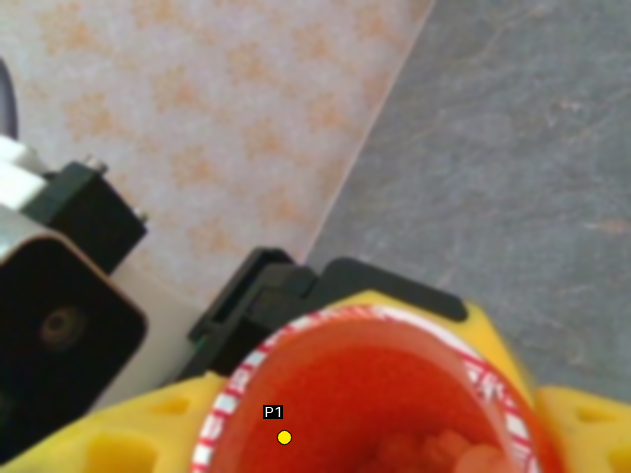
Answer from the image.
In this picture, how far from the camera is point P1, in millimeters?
83

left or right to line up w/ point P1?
left

